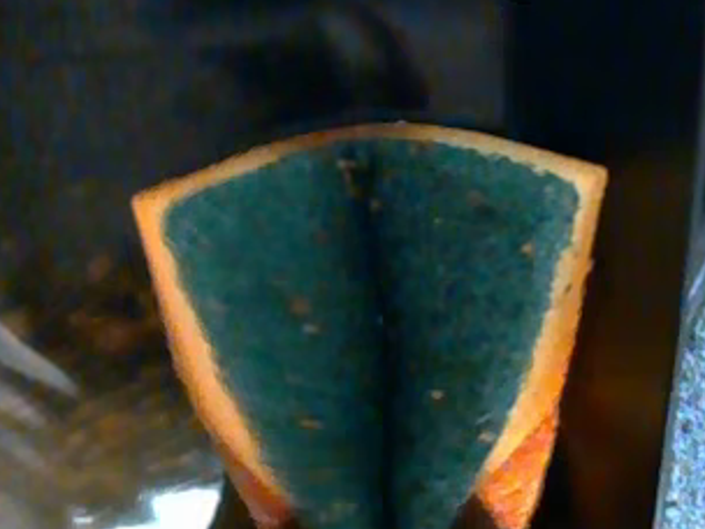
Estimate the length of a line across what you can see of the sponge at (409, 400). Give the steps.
Real span ~ 4.2 cm
Edges: (174, 357), (555, 427)
Span in pixels = sqrt((555 - 174)**2 + (427 - 357)**2) = 387 px
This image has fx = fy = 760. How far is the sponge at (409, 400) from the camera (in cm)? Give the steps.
Distance from the camera = focal length * real span / span in pixels = 760 * 4.2 / 387 = 8.2 cm
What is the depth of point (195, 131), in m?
0.103
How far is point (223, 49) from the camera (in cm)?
10.1
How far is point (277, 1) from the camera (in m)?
0.101
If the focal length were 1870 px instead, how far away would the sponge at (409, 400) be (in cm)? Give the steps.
Distance from the camera = focal length * real span / span in pixels = 1870 * 4.2 / 387 = 20.3 cm
